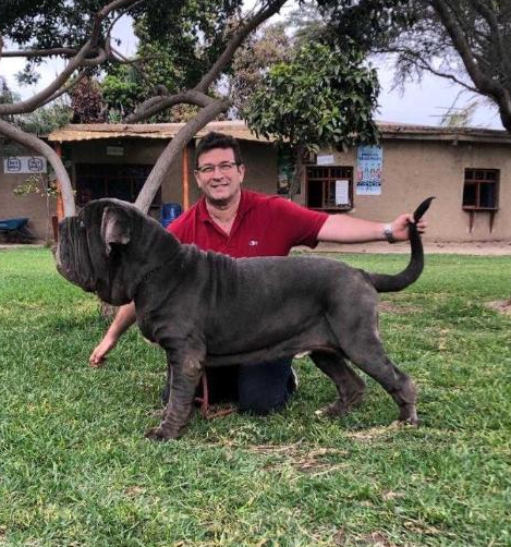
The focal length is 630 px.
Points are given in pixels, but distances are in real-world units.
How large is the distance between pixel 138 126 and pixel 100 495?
54.9ft

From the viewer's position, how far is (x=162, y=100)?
7.62 m

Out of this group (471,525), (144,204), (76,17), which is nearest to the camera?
(471,525)

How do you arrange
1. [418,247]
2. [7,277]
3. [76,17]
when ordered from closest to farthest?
1. [418,247]
2. [76,17]
3. [7,277]

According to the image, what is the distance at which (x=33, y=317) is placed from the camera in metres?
7.26

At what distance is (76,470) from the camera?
304 cm

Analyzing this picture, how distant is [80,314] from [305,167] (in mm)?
12099

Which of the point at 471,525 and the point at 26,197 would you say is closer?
the point at 471,525

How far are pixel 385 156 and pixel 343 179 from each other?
1.45 meters

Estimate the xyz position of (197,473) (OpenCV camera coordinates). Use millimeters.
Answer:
(-274, 950, 3032)

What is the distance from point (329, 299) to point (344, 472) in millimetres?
959

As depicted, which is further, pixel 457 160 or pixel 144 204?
pixel 457 160

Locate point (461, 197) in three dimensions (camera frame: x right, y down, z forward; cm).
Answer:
(654, -241, 1979)

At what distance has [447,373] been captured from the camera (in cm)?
486

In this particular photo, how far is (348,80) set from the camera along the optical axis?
33.3ft

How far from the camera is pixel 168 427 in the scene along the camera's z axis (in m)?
3.48

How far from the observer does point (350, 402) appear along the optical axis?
399 centimetres

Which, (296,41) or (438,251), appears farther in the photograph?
(296,41)

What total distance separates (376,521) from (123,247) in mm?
1875

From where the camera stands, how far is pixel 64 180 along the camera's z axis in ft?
22.0

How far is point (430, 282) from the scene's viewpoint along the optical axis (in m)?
10.5

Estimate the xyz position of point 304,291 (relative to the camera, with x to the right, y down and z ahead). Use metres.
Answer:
(0.28, 0.10, 3.58)

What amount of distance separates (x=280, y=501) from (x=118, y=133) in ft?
51.2
